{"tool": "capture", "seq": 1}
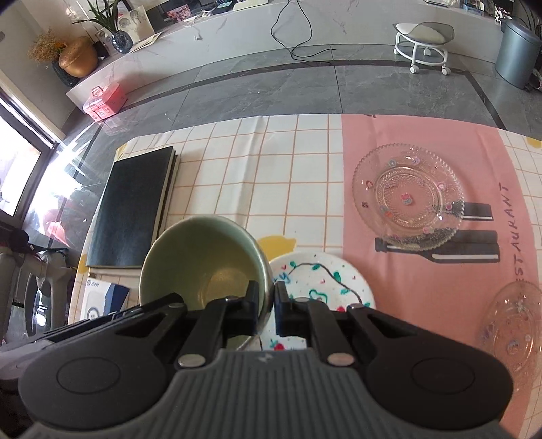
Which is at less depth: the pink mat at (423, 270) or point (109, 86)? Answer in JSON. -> {"result": "pink mat at (423, 270)"}
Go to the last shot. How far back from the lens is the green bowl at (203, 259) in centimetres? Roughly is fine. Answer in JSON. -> {"result_cm": 17}
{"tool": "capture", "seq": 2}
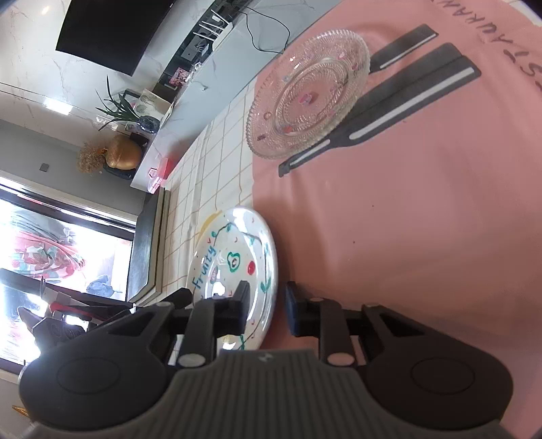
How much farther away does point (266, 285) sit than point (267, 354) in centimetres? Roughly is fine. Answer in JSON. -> {"result_cm": 9}
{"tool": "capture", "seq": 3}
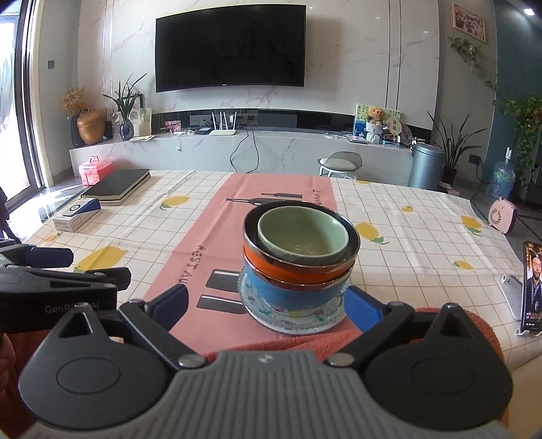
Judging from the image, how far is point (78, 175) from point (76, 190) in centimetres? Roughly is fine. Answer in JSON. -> {"result_cm": 42}
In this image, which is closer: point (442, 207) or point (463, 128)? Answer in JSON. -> {"result": "point (442, 207)"}
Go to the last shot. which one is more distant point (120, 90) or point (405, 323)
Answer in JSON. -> {"result": "point (120, 90)"}
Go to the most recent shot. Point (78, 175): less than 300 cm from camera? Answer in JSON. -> {"result": true}
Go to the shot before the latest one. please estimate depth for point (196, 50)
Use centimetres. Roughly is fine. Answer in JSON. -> {"result_cm": 130}
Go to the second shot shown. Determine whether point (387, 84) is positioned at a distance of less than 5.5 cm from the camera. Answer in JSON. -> {"result": false}
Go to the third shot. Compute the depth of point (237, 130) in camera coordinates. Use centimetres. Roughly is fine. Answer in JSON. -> {"result_cm": 183}
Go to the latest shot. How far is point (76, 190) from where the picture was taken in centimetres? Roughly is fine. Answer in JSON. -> {"result_cm": 170}
